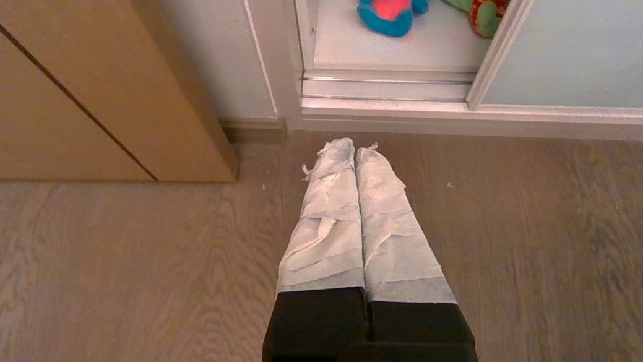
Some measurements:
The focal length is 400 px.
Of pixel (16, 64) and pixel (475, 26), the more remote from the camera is pixel (475, 26).
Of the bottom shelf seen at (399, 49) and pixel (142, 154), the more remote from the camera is the bottom shelf seen at (399, 49).
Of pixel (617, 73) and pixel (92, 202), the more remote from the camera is pixel (92, 202).
